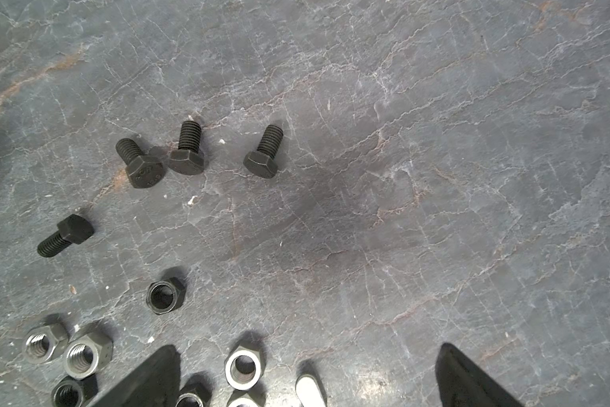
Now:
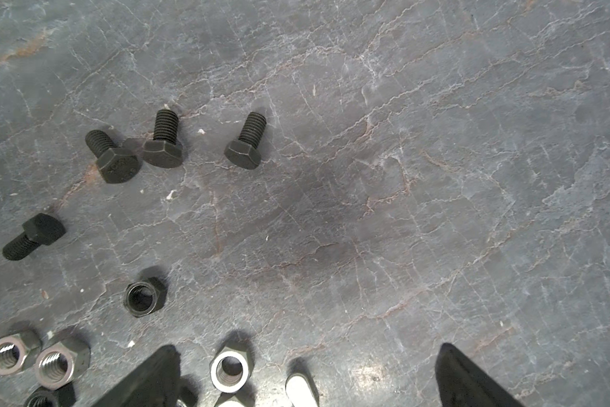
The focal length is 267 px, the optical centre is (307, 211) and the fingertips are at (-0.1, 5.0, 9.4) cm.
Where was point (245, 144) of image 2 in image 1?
[264, 155]
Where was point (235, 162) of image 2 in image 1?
[253, 171]
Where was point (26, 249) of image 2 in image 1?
[59, 247]
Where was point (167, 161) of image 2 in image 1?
[190, 169]
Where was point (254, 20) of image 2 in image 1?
[274, 39]
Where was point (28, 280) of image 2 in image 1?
[59, 275]
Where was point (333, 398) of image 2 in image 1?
[341, 400]
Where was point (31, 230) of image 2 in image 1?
[64, 230]
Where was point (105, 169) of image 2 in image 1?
[133, 175]
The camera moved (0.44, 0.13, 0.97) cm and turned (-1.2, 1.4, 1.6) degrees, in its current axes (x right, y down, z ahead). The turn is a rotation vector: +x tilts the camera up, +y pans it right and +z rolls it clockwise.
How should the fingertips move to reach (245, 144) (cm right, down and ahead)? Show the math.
Same point in image 1: (264, 155)
Lens distortion: small
With the camera's turn undone = (264, 155) rotated by (1.2, -1.4, -1.6) degrees = (255, 150)
Disparity in x = 255 - 245 = 10 px
Pixels from centre = 255 - 307 = -52 px
Depth = (focal length * move right - pixels from centre * move ahead) / disparity = (267 * 0.44 - (-52) * 0.97) / 10 = (117.48 - (-50.44)) / 10 = 167.92 / 10 = 16.8 cm
Right of the camera ~ -3.9 cm
Down from the camera ~ -3.9 cm
From the fingertips = (right, down, depth) - fingertips = (-3.9, -3.9, 16.8) - (-0.1, 5.0, 9.4) = (-3.8, -8.9, 7.4) cm
Between the fingers? no
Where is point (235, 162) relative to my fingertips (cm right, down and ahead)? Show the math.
Same point in image 1: (253, 171)
Lens distortion: small
With the camera's turn undone = (253, 171) rotated by (1.2, -1.4, -1.6) degrees = (245, 167)
Disparity in x = 245 - 235 = 10 px
Pixels from centre = 245 - 307 = -62 px
Depth = (focal length * move right - pixels from centre * move ahead) / disparity = (267 * 0.44 - (-62) * 0.97) / 10 = (117.48 - (-60.14)) / 10 = 177.62 / 10 = 17.8 cm
Right of the camera ~ -4.8 cm
Down from the camera ~ -3.0 cm
From the fingertips = (right, down, depth) - fingertips = (-4.8, -3.0, 17.8) - (-0.1, 5.0, 9.4) = (-4.7, -8.0, 8.4) cm
Between the fingers? no
